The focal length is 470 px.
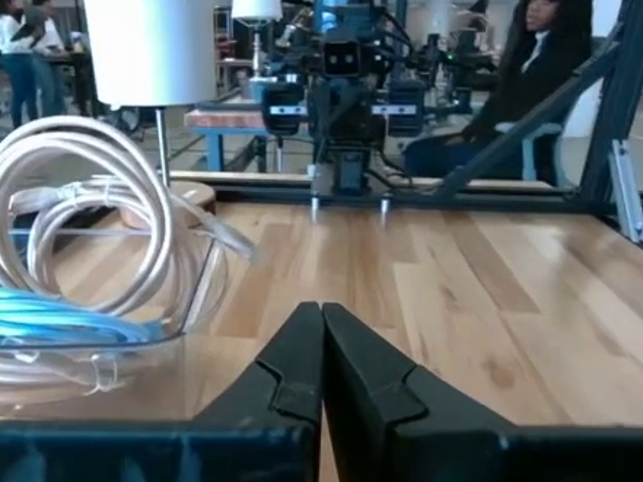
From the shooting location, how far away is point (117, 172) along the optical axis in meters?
0.290

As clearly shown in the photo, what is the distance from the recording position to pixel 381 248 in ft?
2.022

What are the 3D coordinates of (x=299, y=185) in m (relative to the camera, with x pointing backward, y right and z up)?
(-0.800, -0.039, 0.093)

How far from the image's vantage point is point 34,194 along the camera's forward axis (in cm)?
31.9

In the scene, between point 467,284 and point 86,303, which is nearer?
point 86,303

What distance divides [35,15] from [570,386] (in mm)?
5327

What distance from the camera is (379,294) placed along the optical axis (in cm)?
49.7

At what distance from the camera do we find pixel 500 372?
0.385m

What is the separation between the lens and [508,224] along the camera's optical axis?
716mm

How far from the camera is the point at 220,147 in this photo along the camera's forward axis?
1.862 m

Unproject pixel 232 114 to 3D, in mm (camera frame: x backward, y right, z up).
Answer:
(-1773, -339, 479)

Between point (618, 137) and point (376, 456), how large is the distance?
79.3cm

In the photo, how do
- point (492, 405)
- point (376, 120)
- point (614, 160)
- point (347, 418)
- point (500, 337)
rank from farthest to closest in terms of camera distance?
point (614, 160) > point (376, 120) > point (500, 337) > point (492, 405) > point (347, 418)

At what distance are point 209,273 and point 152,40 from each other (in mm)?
357

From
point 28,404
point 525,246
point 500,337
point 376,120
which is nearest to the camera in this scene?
point 28,404

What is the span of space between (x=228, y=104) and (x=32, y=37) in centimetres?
363.6

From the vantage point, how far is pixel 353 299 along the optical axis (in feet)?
1.602

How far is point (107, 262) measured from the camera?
1.780 ft

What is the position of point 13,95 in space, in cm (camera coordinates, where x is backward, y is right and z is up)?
(-427.2, -294.8, 140.4)

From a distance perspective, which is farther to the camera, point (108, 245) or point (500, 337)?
point (108, 245)

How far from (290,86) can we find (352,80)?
7.5cm

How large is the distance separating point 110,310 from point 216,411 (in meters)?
0.246

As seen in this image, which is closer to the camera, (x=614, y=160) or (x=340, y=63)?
(x=340, y=63)
